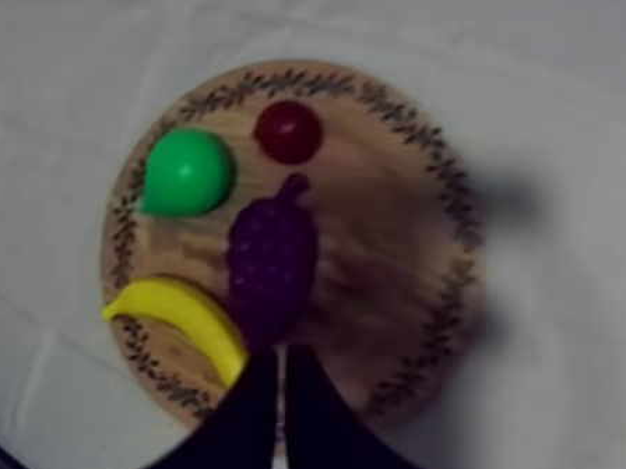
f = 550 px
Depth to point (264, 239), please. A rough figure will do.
36 centimetres.
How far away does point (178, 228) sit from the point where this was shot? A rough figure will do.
43 centimetres.
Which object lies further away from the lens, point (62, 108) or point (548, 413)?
Point (62, 108).
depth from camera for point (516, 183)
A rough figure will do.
38 centimetres.
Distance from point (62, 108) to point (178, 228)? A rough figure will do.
19 centimetres.
